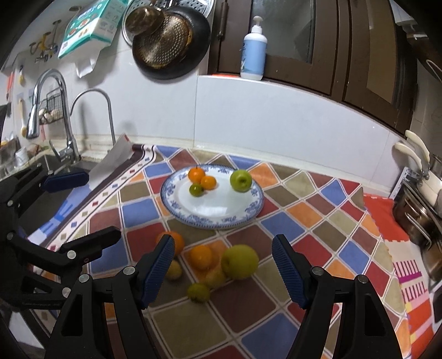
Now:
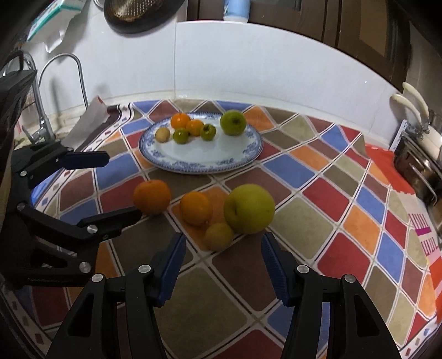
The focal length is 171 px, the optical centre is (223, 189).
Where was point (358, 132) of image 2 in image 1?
[358, 184]
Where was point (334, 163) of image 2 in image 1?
[326, 219]
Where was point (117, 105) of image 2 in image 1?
[142, 145]
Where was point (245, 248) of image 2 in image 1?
[233, 288]
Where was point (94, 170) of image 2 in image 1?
[120, 207]
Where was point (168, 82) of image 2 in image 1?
[188, 132]
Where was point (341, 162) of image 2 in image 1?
[334, 217]
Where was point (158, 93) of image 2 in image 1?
[179, 140]
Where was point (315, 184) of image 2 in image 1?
[302, 240]
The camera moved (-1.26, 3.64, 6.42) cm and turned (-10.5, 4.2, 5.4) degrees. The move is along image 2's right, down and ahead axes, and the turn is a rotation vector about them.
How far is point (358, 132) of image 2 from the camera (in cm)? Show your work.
Same point in image 1: (358, 184)
Lens distortion: too large to triangulate
Estimated depth ~ 35.6 cm
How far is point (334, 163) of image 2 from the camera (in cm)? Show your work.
Same point in image 1: (326, 219)
Lens distortion: too large to triangulate
Estimated depth ~ 29.0 cm
